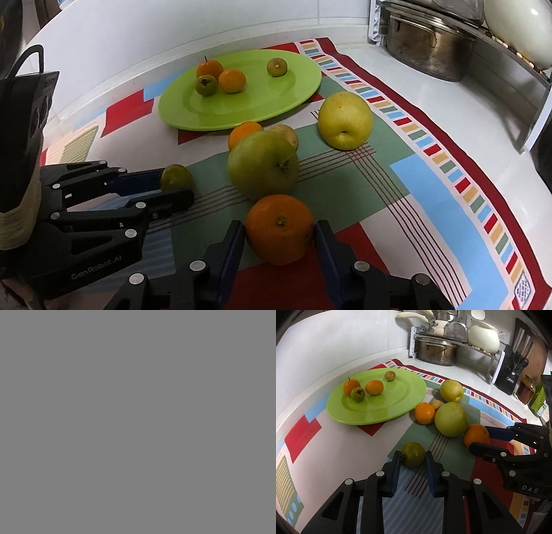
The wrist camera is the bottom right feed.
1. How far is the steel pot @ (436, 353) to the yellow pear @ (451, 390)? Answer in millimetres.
roughly 294 millimetres
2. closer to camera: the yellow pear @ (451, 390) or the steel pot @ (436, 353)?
The yellow pear is closer to the camera.
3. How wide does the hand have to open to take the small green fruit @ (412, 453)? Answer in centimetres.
2.6 centimetres or so.
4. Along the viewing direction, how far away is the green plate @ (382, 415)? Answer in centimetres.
15.3 centimetres from the camera.
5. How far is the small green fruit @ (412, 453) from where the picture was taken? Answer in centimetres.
Roughly 10.9 centimetres.
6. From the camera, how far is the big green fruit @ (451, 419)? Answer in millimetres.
Around 127 millimetres.
